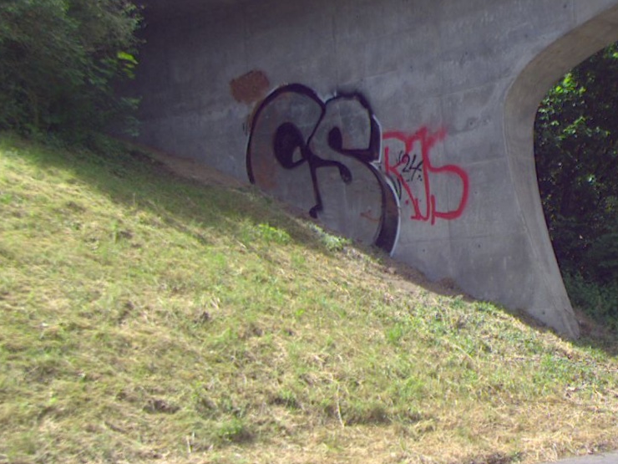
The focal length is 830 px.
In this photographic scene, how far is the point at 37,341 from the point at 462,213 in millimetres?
9076

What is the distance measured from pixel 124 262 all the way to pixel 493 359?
4.70 m

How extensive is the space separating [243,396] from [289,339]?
1457 millimetres

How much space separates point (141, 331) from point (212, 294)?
65.2 inches

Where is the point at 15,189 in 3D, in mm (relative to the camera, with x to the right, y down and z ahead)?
(-3404, -449, 10383)

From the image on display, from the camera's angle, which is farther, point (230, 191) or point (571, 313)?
point (230, 191)

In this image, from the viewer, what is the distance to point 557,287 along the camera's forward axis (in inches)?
527

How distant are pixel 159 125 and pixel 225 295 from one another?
1129 centimetres

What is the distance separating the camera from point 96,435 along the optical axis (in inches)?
243

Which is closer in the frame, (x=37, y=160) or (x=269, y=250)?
(x=37, y=160)

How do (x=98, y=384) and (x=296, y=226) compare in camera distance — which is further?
(x=296, y=226)

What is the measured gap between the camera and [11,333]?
282 inches

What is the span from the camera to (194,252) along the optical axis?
1096 centimetres

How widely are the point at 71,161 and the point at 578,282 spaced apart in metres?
9.55

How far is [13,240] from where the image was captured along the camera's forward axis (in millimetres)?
8875

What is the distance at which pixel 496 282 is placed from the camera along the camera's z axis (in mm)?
14154

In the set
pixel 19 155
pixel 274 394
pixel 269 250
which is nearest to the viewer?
pixel 274 394

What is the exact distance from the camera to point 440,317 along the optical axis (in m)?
12.5

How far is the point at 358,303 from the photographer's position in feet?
38.3

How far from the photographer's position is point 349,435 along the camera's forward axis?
23.6ft

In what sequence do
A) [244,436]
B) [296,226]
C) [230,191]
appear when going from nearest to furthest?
1. [244,436]
2. [296,226]
3. [230,191]

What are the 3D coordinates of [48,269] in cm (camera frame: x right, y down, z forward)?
(-254, 38, 861)

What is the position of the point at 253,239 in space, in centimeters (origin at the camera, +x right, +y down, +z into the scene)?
(-82, 13, 1303)
